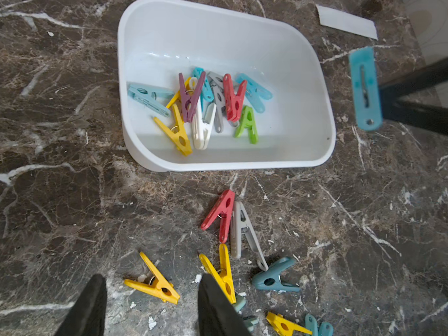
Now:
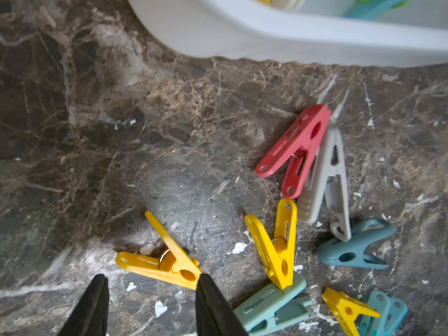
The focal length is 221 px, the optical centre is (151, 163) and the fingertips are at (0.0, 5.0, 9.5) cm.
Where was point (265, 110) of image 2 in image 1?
[201, 193]
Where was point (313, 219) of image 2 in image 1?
[239, 255]
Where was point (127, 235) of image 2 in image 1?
[129, 268]
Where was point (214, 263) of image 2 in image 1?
[184, 289]
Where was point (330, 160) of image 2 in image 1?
[240, 218]
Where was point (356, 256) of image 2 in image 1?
[275, 281]
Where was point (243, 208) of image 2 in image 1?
[197, 251]
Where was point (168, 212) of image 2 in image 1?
[152, 254]
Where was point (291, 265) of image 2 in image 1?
[232, 287]
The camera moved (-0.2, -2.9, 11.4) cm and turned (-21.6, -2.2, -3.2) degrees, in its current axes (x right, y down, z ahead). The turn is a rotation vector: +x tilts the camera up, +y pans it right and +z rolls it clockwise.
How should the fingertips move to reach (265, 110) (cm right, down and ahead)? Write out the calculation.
Same point in image 1: (201, 193)
Lens distortion: small
With the camera's turn undone = (201, 193) rotated by (21.6, 2.2, 3.2) degrees = (212, 111)
Shift in x = 212 - 265 = -53 px
Pixels from centre = 212 - 151 = 61 px
Depth = (focal length · move right - pixels from centre · move ahead) / shift = (221 · (-0.2) - 61 · 11.4) / (-53) = (-44.2 - 695.4) / (-53) = -739.6 / (-53) = 14.0 cm
Right of the camera ≈ 7.3 cm
Down from the camera ≈ -3.1 cm
Offset = (right, down, depth) - fingertips = (7.3, -3.1, 14.0) - (0.0, 5.0, 9.5) = (7.3, -8.1, 4.5) cm
Between the fingers? no
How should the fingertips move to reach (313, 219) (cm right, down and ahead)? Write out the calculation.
Same point in image 1: (239, 255)
Lens distortion: small
With the camera's turn undone = (239, 255) rotated by (21.6, 2.2, 3.2) degrees = (239, 172)
Shift in x = 239 - 313 = -74 px
Pixels from centre = 239 - 151 = 88 px
Depth = (focal length · move right - pixels from centre · move ahead) / shift = (221 · (-0.2) - 88 · 11.4) / (-74) = (-44.2 - 1003.2) / (-74) = -1047.4 / (-74) = 14.2 cm
Right of the camera ≈ 10.5 cm
Down from the camera ≈ 3.4 cm
Offset = (right, down, depth) - fingertips = (10.5, 3.4, 14.2) - (0.0, 5.0, 9.5) = (10.5, -1.6, 4.7) cm
Between the fingers? no
